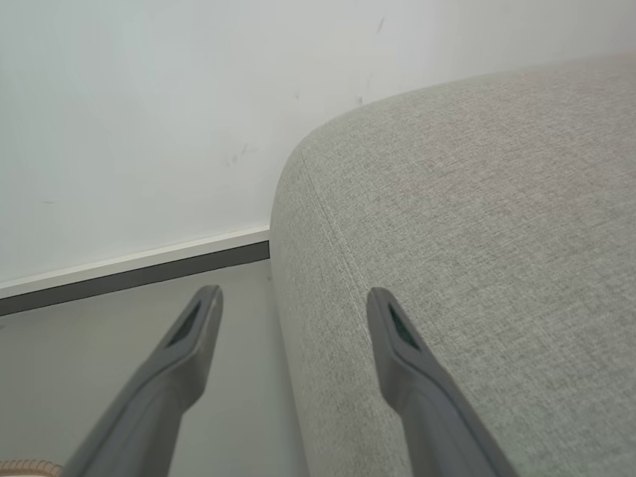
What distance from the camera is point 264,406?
459 millimetres

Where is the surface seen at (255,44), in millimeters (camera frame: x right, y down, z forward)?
(-80, -243, 481)

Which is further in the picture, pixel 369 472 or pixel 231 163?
pixel 231 163

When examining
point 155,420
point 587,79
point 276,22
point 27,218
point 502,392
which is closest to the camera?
point 155,420

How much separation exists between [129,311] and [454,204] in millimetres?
587

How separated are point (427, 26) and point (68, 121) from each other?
0.488 meters

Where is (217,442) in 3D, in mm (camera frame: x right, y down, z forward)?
(-124, 250, 426)

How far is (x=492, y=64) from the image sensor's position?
56.8 centimetres

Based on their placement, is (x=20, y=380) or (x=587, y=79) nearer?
(x=587, y=79)

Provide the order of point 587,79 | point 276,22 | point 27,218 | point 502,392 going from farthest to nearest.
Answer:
point 27,218, point 276,22, point 587,79, point 502,392

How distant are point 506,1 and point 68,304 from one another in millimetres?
821

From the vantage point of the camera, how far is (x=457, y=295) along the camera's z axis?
0.150m

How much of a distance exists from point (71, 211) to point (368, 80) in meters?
0.481

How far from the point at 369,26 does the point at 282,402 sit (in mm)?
497

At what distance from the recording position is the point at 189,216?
60.4 cm

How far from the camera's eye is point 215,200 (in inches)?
23.54

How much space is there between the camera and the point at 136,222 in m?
0.588

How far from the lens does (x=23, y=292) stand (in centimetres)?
59.7

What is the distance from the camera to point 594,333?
12.2 cm

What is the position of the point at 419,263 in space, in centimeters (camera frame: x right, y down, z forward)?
(4.5, 1.1, 16.8)

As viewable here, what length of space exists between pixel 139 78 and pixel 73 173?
171 millimetres

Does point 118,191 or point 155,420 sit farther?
point 118,191

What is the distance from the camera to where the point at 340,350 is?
17.0 cm
